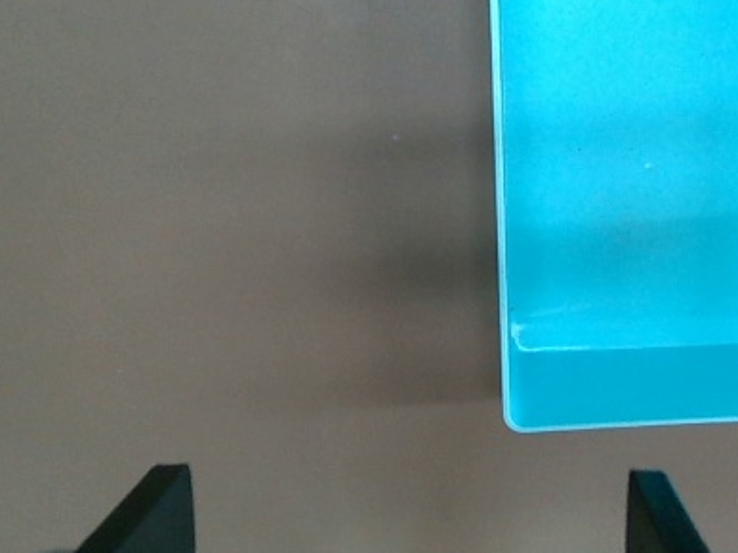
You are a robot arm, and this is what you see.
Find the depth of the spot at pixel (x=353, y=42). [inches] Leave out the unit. 21
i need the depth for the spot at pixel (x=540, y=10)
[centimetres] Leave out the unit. 50
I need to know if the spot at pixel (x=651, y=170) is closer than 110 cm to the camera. yes
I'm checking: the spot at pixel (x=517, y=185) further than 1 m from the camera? no
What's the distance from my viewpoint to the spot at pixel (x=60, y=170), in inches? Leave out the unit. 23
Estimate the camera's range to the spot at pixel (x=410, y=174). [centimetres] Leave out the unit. 56
